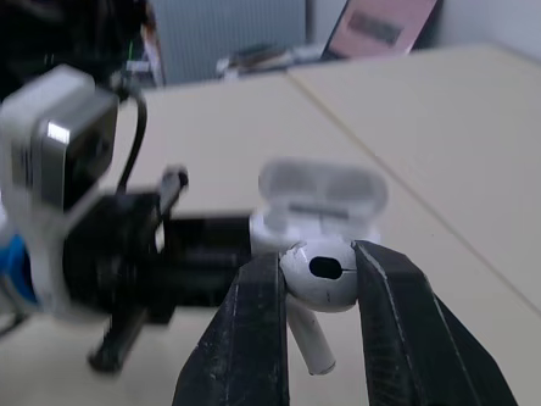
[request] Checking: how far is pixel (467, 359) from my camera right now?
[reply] 6.4 cm or so.
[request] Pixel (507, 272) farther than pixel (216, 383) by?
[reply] 30.4 cm, approximately.
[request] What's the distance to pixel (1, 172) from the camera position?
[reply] 18.3 cm from the camera.
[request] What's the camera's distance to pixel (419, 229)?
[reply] Roughly 41.5 cm from the viewpoint.
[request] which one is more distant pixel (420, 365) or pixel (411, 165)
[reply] Pixel (411, 165) sits farther back.
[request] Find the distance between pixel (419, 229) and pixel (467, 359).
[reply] Around 36.6 cm.
